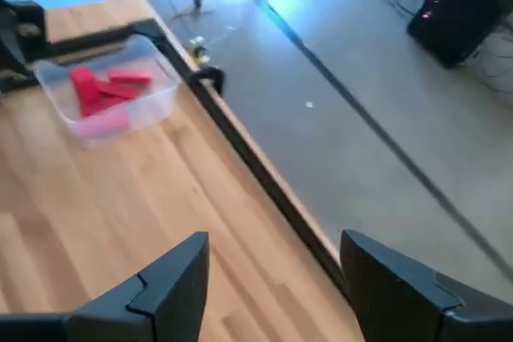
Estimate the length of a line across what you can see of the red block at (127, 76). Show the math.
True size: about 7.6 cm
Opposite edges: (108, 75), (150, 78)
Size in the image = sqrt((150 - 108)^2 + (78 - 75)^2) = 42 px
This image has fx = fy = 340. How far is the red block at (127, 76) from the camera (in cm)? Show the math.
Distance = focal length * true size / size in the image = 340 * 7.6 / 42 = 61.5 cm
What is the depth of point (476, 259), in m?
1.741
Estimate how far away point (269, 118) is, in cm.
187.2
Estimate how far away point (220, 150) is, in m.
0.622
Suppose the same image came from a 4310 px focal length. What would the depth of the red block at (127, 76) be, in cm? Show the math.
Distance = focal length * true size / size in the image = 4310 * 7.6 / 42 = 779.9 cm
